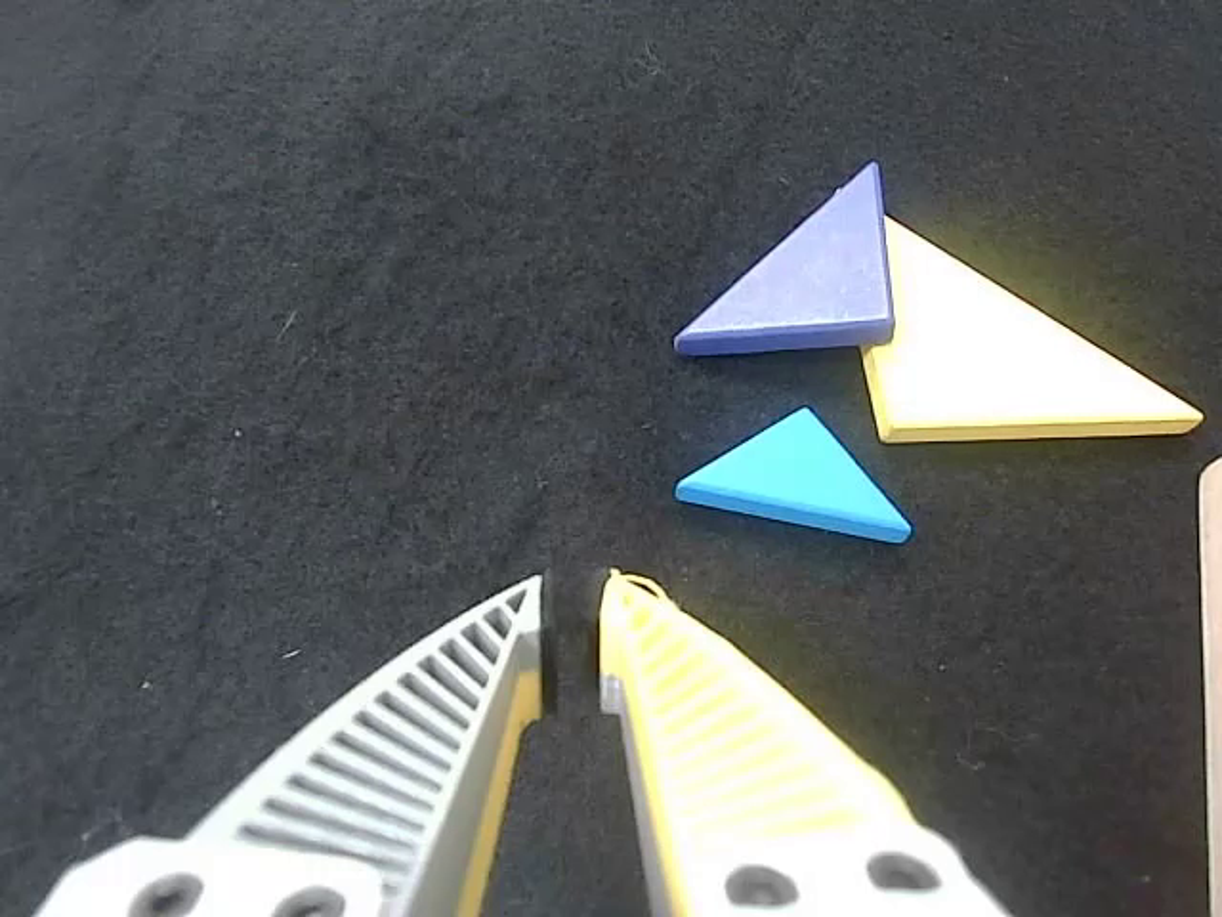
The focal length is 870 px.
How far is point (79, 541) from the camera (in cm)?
18.5
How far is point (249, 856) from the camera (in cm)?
7.3
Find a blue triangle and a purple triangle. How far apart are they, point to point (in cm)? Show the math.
Blue triangle: pixel (793, 478), depth ≈ 18.1 cm
Purple triangle: pixel (802, 287), depth ≈ 19.8 cm
Difference in the image plane ≈ 4.3 cm
Depth difference = 19.8 - 18.1 = 1.7 cm
Total distance = √(difference in the image plane² + depth difference²) = √(4.3² + 1.7²) = 4.6 cm
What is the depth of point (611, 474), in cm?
19.1
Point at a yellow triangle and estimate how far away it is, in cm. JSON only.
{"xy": [993, 363], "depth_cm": 19.3}
